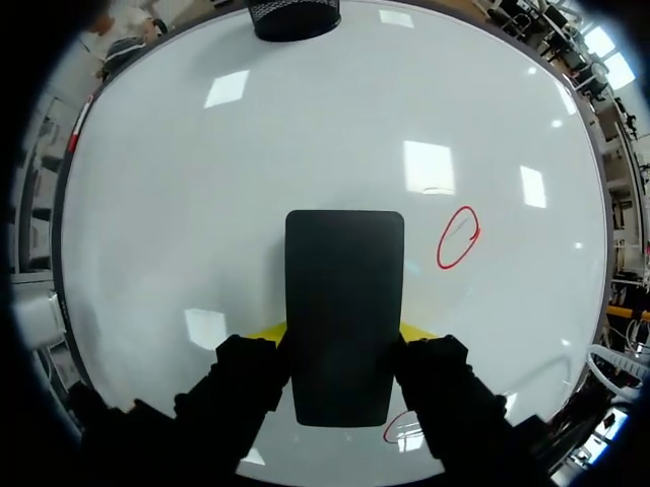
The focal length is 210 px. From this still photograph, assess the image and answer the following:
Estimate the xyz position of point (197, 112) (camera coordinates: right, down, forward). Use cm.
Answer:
(-10.7, -10.1, 11.4)

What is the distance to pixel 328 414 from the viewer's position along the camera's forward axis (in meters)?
0.082

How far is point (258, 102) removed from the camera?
115mm

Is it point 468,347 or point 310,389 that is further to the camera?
point 468,347

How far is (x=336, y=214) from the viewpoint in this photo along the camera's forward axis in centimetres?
8.4

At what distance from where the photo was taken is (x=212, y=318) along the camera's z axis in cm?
11.4

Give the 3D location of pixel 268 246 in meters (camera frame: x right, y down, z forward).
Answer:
(-0.038, 0.001, 0.115)

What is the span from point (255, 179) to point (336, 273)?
0.075 m

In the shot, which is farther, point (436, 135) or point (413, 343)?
point (436, 135)

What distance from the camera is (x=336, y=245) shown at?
0.275 feet

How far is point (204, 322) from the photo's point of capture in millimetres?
114

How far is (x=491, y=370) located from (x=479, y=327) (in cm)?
5.1

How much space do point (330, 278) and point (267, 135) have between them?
0.312 feet

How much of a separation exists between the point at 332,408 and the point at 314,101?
0.176 meters

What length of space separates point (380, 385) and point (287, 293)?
2.39 inches

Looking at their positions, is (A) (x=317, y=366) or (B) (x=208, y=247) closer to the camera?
(A) (x=317, y=366)

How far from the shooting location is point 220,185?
0.375 feet

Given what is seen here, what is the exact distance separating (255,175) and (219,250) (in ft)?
0.162

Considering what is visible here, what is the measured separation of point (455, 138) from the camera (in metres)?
0.116

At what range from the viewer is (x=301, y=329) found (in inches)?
3.29

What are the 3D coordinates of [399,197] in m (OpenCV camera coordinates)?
(0.035, -0.026, 0.116)
